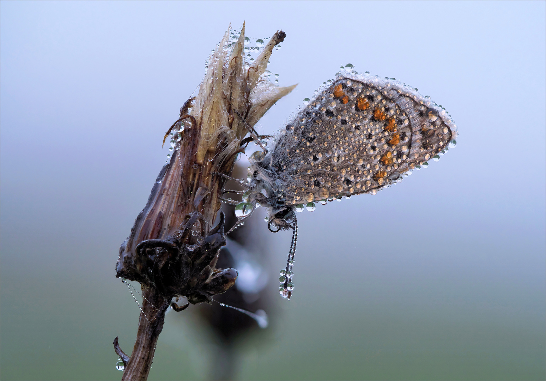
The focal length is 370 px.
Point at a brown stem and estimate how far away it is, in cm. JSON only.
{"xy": [146, 335], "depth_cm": 2.6}
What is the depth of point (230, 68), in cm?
2.9
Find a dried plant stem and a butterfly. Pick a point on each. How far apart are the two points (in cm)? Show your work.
Dried plant stem: at (193, 196), depth ≈ 2.8 cm
Butterfly: at (345, 149), depth ≈ 2.9 cm
Difference across the image ≈ 1.2 cm
Depth difference = 2.9 − 2.8 = 0.1 cm
Straight-line distance = √(difference across the image² + depth difference²) = √(1.2² + 0.1²) = 1.2 cm
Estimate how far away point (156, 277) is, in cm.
2.6
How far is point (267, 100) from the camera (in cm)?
3.0
